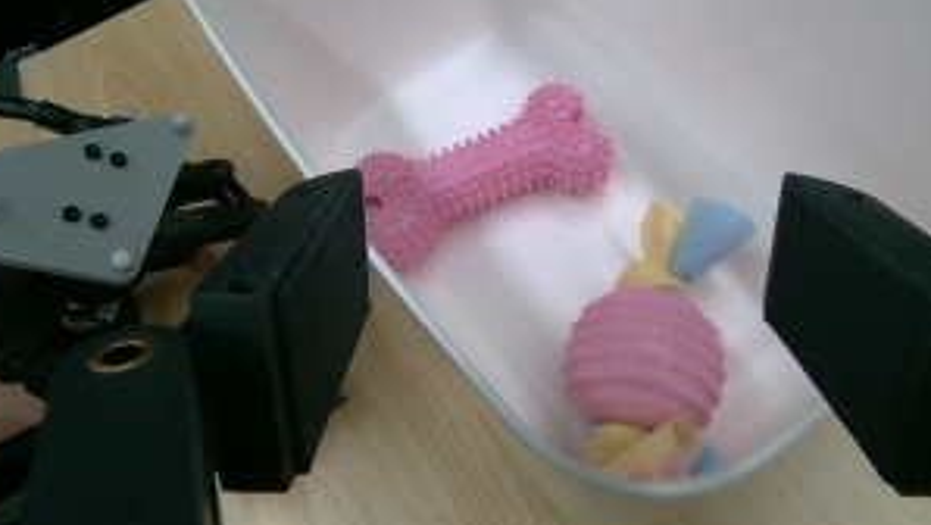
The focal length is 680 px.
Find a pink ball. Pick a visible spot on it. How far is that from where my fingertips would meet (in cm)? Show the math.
Where the fingertips would meet: at (568, 236), depth ~ 11.2 cm
Pink ball: at (645, 360), depth ~ 22.3 cm
Ahead = object depth - fingertip depth = 22.3 - 11.2 = 11.1 cm
Right of the fingertips ~ 3.4 cm
Down from the fingertips ~ 4.7 cm
Total distance = sqrt(ahead**2 + right**2 + down**2) = sqrt(11.1**2 + 3.4**2 + 4.7**2) = 12.5 cm
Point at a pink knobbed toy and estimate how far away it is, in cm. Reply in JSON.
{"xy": [545, 151], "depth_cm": 30.4}
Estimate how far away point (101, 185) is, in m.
0.196
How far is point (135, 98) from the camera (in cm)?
38.5
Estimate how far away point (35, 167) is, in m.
0.188
